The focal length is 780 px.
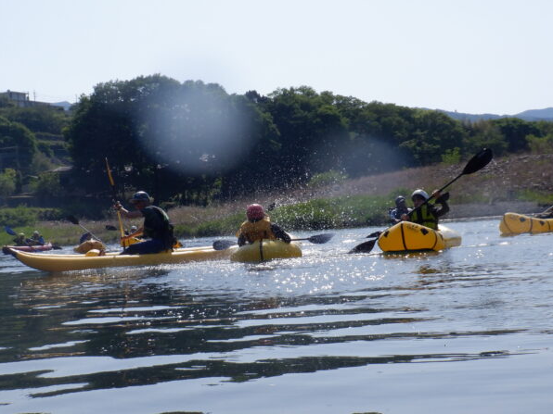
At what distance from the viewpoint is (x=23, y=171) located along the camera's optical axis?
255 feet

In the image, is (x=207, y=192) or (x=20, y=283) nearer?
(x=20, y=283)

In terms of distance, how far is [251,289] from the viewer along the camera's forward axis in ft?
29.1

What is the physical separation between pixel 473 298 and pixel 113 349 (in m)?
3.11

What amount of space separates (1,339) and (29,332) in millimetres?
344

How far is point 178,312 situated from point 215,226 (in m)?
22.6

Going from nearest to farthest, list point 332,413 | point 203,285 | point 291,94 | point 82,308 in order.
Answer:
point 332,413 < point 82,308 < point 203,285 < point 291,94

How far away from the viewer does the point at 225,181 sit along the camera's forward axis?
49.7m

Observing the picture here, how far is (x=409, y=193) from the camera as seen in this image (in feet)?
98.7

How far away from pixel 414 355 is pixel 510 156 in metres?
31.2

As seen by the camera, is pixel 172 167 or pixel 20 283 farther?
pixel 172 167

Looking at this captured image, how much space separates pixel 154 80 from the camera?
49085mm

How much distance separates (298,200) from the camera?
32.3 metres

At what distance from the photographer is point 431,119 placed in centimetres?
6089

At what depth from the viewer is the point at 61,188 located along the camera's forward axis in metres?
53.3

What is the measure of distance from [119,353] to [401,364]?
6.41 ft

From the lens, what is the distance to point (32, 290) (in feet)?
36.4

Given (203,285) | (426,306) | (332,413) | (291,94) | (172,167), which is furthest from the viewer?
(291,94)

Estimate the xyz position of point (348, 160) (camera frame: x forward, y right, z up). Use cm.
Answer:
(5688, 521, 337)

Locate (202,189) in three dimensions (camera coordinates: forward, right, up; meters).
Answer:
(49.32, -4.66, 1.11)

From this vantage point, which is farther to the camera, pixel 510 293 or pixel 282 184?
pixel 282 184

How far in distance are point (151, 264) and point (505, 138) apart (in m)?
52.9

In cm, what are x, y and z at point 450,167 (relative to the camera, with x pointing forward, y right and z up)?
(3434, 760, 174)
